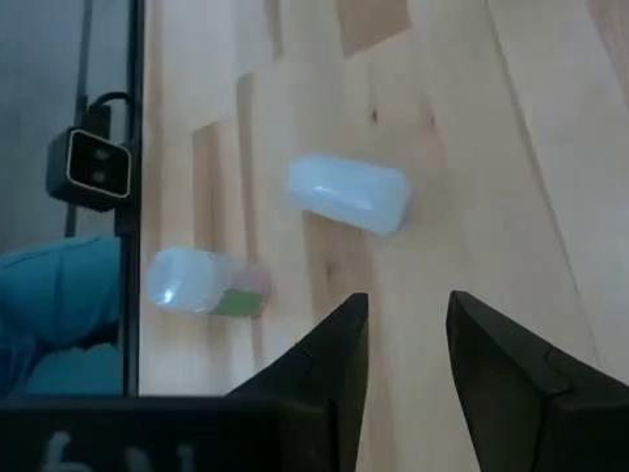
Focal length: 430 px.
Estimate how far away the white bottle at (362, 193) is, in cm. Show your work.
Actual size ≈ 6.6 cm
Edge pixels: (288, 170), (405, 207)
Apparent size = √((405 − 288)² + (207 − 170)²) = 123 px
Distance = focal length × actual size / apparent size = 430 × 6.6 / 123 = 23.1 cm
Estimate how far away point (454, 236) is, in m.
0.213
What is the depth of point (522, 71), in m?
0.218
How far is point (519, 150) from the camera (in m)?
0.209
